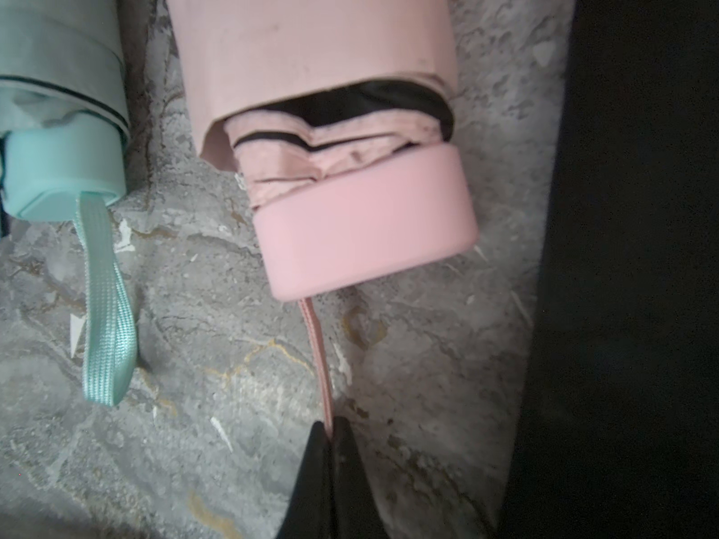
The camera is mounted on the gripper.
Viewing this photo the right way up, on which side of the pink sleeve at (315, 60) does the mint umbrella at (58, 163) appear: right or left?

left

If the mint umbrella at (58, 163) started tipping sideways toward the pink sleeve at (315, 60), which side of the mint umbrella at (58, 163), left or right as the camera sees it, would need a brace?

right

Would the pink sleeve at (315, 60) need a longer hook than the mint umbrella at (58, 163) to pull it in to the camera?

no

